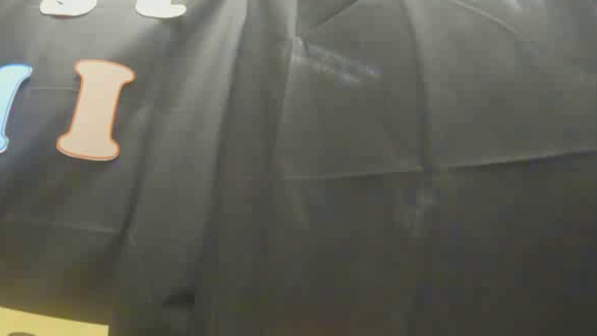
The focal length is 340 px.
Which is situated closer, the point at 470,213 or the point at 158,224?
the point at 470,213

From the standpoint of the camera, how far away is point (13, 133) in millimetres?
533

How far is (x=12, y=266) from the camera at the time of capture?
49.8 cm

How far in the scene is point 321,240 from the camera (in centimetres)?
63.8

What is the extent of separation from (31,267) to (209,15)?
914 mm

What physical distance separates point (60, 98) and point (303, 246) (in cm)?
67.4

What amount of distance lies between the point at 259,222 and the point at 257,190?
3.34 inches

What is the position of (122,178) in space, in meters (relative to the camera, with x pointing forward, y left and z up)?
(0.673, 0.400, -0.022)

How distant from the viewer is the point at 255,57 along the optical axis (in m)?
0.826

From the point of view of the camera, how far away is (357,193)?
623 mm

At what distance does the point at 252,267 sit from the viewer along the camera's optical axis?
686 millimetres

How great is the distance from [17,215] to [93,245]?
20.3 cm

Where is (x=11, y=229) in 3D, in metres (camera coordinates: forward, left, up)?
(0.511, 0.629, -0.146)

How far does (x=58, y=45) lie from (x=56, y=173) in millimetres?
388

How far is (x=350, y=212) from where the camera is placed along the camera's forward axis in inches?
24.46

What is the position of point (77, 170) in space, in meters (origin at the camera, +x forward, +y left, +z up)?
(0.615, 0.490, 0.005)

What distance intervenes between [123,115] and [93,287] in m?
0.488

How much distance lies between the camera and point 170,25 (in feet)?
2.563

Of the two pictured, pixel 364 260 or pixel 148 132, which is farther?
pixel 148 132

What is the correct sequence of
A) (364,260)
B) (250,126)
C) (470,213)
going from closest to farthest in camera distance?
(470,213)
(364,260)
(250,126)

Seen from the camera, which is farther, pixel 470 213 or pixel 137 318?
pixel 137 318

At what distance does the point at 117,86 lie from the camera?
689mm

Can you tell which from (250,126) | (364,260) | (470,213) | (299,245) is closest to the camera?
(470,213)
